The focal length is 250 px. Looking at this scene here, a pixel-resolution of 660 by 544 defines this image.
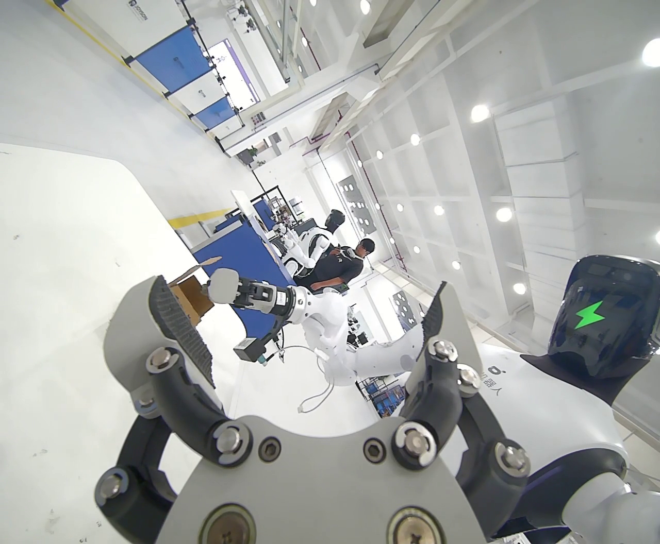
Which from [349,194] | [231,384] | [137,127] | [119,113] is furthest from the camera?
[349,194]

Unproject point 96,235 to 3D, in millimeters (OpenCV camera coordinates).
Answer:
(-402, -77, 419)

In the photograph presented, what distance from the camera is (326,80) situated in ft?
15.690

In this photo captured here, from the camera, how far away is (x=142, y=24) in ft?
8.862

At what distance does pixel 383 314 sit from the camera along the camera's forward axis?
6.472 meters

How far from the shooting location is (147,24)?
2738 millimetres

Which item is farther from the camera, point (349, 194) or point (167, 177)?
point (349, 194)

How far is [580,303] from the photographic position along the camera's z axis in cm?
40.0

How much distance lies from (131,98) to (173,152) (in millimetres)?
718

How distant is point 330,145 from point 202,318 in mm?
6866

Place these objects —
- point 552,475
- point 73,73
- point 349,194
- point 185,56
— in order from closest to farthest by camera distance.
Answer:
point 552,475 → point 73,73 → point 185,56 → point 349,194

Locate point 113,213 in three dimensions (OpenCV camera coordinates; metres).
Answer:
(-0.432, -0.136, 0.491)

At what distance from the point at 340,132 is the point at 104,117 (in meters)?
5.371

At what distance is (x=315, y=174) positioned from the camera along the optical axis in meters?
6.368

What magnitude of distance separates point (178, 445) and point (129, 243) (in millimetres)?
396

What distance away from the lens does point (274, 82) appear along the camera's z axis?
5.426 metres

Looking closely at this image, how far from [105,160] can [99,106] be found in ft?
8.053

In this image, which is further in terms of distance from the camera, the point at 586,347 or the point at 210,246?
the point at 210,246

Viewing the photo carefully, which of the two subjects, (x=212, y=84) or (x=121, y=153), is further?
(x=212, y=84)

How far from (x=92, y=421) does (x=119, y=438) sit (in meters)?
0.041

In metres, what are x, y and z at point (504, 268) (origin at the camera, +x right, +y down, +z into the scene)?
(3.280, -0.191, 4.330)

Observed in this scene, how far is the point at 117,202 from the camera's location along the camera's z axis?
20.40 inches

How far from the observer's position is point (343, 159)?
21.200 ft
